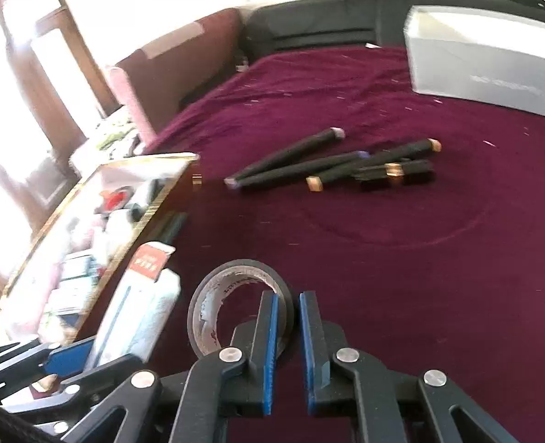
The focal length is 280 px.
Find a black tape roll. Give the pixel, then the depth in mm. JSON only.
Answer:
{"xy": [213, 304], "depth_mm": 138}

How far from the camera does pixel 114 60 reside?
236.3 centimetres

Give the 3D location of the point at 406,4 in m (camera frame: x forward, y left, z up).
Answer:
(0.952, -0.626, 1.062)

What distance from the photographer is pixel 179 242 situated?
0.982 ft

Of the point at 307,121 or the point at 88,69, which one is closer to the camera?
the point at 307,121

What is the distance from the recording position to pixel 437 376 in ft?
0.20

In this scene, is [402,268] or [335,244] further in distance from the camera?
[335,244]

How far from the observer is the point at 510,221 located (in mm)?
184

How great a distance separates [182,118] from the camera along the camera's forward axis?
540mm

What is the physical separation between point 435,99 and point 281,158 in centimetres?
25.5

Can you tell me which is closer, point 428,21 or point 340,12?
point 428,21

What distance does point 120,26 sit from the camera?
1.95 m

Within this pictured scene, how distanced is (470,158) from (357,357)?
280mm

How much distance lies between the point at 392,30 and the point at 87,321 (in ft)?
5.00

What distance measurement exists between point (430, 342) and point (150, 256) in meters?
0.19

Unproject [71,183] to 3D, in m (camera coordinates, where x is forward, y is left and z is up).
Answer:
(2.433, 2.152, 0.418)

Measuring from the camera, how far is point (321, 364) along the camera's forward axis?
0.07m

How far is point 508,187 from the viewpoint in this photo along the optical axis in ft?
0.68
